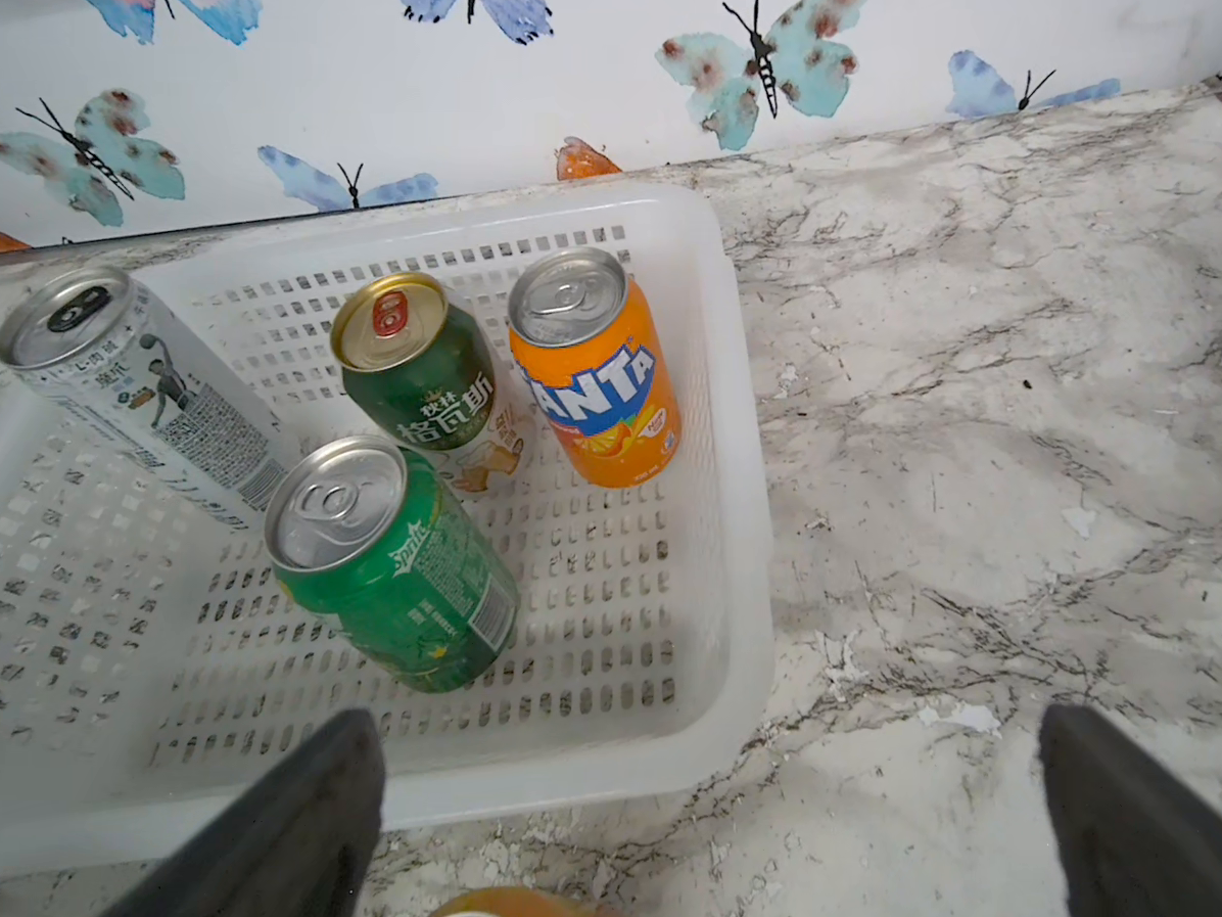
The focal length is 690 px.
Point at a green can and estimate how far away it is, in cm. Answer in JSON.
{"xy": [379, 552], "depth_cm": 24.2}
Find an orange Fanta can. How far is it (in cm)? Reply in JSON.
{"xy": [577, 309], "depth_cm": 29.2}
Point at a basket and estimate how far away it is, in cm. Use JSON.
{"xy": [80, 671], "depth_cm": 30.4}
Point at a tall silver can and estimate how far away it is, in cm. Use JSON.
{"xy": [93, 338], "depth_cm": 27.6}
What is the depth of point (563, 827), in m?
0.28
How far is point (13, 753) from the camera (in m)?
0.28
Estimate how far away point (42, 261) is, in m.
0.57
